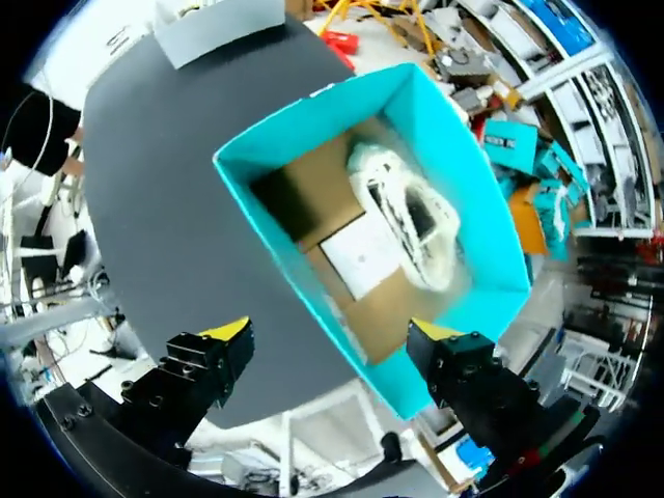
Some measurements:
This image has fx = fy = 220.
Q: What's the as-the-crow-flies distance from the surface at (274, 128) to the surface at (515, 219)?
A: 129.0 centimetres
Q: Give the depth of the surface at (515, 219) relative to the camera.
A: 90.3 centimetres
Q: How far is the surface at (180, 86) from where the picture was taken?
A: 29.7 centimetres
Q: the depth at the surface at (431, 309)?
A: 38.0 centimetres
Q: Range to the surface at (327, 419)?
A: 107.1 centimetres
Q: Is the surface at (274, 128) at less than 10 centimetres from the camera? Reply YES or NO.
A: NO
